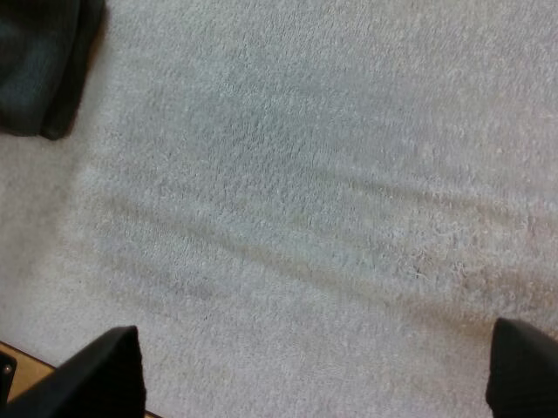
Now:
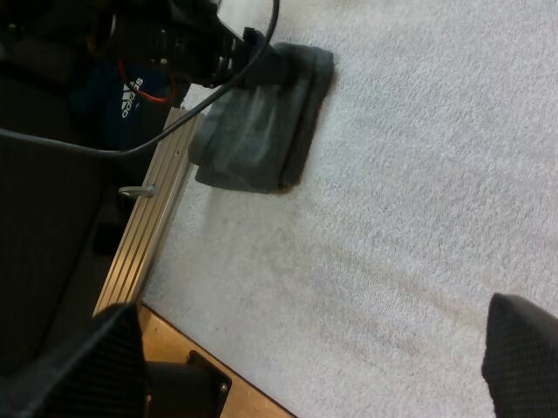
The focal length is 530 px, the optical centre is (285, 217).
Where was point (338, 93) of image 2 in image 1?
[111, 33]
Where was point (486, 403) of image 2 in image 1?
[275, 334]
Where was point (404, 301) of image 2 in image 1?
[195, 247]
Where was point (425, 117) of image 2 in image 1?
[201, 56]
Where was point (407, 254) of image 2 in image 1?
[194, 199]
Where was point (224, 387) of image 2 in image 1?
[8, 368]
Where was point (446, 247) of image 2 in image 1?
[231, 188]
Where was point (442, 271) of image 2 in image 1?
[228, 212]
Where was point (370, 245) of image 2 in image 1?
[157, 193]
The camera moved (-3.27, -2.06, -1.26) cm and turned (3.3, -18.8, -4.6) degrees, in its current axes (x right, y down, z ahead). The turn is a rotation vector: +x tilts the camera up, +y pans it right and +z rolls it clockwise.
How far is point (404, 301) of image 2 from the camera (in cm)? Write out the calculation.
Match in image 1: (195, 247)
Lens distortion: small
Corrected for the turn = (195, 247) rotated by (-3.3, 18.8, 4.6) degrees = (367, 278)
Disparity in x = 367 - 404 = -37 px
Pixels from centre = 367 - 285 = 82 px
Depth = (focal length * move right - pixels from centre * move ahead) / disparity = (530 * (-3.27) - 82 * (-1.26)) / (-37) = (-1733.1 - (-103.32)) / (-37) = -1629.78 / (-37) = 44.0 cm
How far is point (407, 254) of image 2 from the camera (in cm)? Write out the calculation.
Match in image 1: (194, 199)
Lens distortion: small
Corrected for the turn = (194, 199) rotated by (-3.3, 18.8, 4.6) degrees = (370, 230)
Disparity in x = 370 - 407 = -37 px
Pixels from centre = 370 - 285 = 85 px
Depth = (focal length * move right - pixels from centre * move ahead) / disparity = (530 * (-3.27) - 85 * (-1.26)) / (-37) = (-1733.1 - (-107.1)) / (-37) = -1626 / (-37) = 43.9 cm
